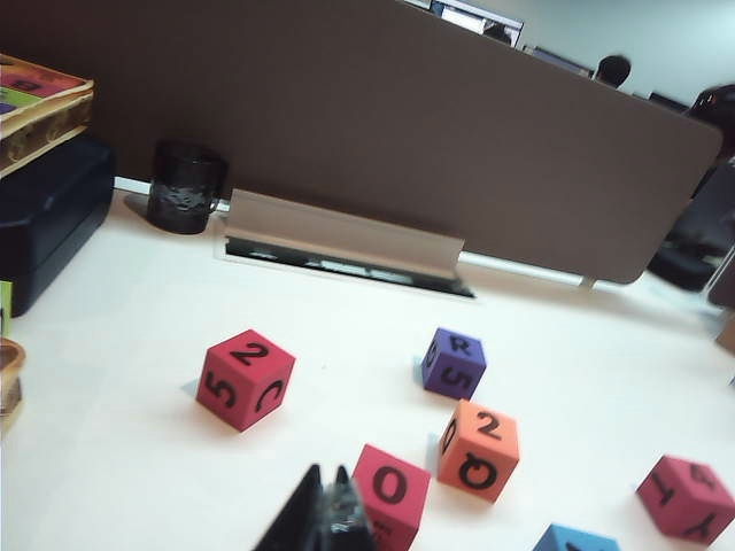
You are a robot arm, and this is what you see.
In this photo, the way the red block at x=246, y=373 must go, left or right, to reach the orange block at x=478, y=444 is right.
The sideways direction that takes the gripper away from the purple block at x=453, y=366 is left.
